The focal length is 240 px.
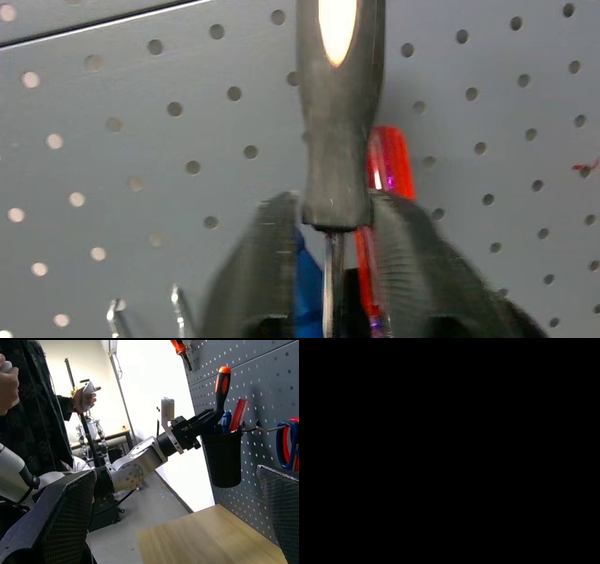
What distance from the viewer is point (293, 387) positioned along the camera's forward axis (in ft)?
1.13

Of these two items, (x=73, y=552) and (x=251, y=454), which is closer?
(x=73, y=552)

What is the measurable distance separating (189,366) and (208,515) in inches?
17.24

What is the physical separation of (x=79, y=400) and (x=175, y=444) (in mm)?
613

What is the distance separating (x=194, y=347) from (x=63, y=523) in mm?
637

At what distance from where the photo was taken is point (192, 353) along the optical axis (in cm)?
64.1

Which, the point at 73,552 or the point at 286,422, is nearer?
the point at 73,552

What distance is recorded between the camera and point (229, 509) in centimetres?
71.5

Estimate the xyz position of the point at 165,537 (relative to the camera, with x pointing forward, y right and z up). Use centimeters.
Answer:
(65.0, 4.5, -23.7)

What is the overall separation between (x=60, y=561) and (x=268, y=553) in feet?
1.71

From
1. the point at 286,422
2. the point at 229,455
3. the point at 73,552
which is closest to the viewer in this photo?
the point at 73,552

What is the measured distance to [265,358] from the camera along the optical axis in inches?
15.08

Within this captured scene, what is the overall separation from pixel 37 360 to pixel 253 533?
85.6cm

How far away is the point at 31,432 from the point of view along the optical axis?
28.98 inches

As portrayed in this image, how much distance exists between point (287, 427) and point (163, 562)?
0.40 metres

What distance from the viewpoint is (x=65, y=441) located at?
0.84 m

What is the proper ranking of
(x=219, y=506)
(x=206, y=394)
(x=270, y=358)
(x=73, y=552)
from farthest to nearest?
1. (x=219, y=506)
2. (x=206, y=394)
3. (x=270, y=358)
4. (x=73, y=552)

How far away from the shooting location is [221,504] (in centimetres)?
77.0

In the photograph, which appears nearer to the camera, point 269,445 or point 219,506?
point 269,445

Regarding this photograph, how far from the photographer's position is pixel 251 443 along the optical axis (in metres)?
0.49

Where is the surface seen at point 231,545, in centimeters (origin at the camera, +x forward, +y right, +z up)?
(53.2, 18.9, -21.6)

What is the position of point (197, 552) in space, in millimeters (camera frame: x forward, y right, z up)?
(544, 112, -236)

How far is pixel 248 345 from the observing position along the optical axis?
0.41m
